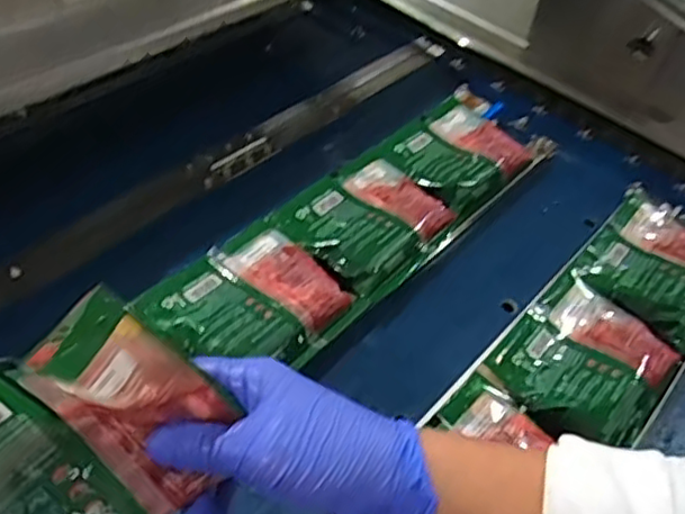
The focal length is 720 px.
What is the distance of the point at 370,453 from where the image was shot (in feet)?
1.107

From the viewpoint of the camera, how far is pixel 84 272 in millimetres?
687

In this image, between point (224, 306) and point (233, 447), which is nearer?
point (233, 447)

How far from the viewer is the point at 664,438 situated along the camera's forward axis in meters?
0.585

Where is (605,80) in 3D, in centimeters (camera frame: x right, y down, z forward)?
(32.2, -21.6, 86.6)

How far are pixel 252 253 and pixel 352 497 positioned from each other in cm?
31.7

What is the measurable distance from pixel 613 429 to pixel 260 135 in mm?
450

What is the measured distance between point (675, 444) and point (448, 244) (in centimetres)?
25.4

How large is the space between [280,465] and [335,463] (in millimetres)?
25

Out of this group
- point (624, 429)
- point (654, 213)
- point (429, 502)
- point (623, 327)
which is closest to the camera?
point (429, 502)

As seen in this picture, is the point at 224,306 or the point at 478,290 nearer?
the point at 224,306

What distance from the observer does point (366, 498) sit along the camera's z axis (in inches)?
13.23

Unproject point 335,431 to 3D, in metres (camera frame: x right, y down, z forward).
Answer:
(-0.003, 0.081, 0.341)

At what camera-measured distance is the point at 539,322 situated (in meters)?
0.618

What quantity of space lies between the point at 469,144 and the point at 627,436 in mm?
351

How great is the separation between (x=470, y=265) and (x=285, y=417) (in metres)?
0.373

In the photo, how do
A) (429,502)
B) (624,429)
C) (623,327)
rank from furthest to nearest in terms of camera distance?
(623,327), (624,429), (429,502)

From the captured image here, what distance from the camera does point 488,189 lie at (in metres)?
0.736

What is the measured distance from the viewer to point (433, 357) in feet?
2.041

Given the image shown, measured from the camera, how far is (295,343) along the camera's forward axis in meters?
0.571

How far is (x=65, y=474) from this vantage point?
12.72 inches

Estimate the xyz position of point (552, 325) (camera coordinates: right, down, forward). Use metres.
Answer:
(0.181, 0.059, 0.621)
